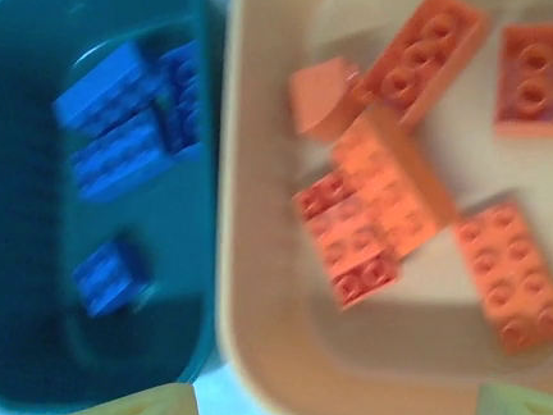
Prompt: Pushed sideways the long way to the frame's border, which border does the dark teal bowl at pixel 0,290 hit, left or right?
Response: right

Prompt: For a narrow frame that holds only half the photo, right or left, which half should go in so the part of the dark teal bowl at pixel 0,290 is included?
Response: left

